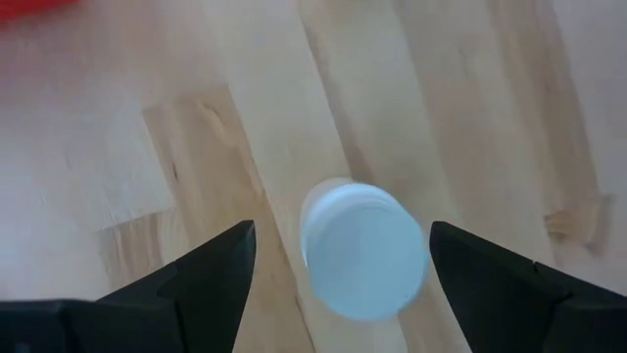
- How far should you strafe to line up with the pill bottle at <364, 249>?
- Estimate: 0.005 meters right.
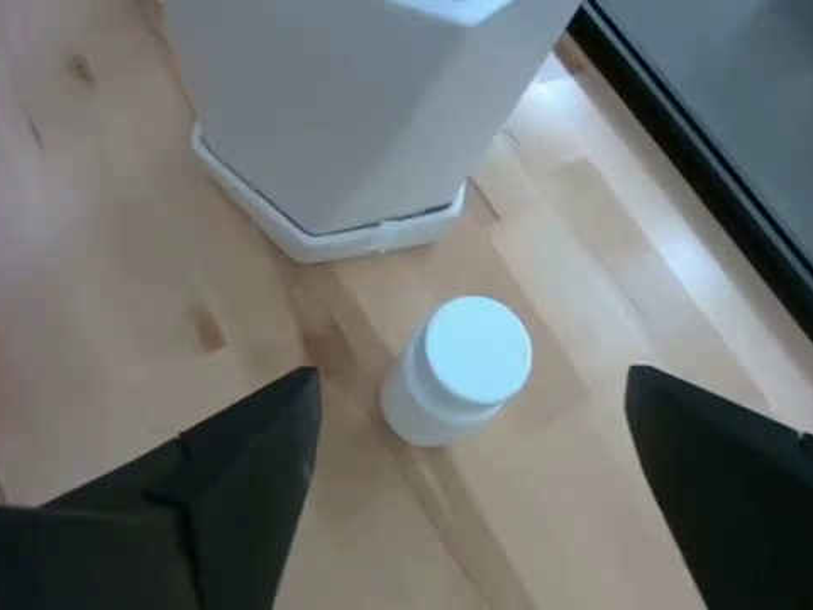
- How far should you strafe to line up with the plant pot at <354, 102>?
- Estimate: 0.034 meters left.
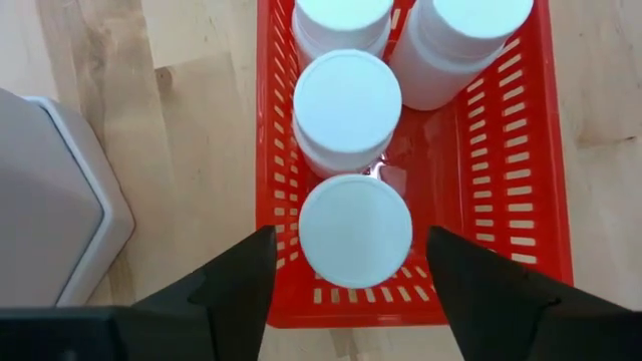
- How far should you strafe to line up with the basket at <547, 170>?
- Estimate: 0.076 meters right.
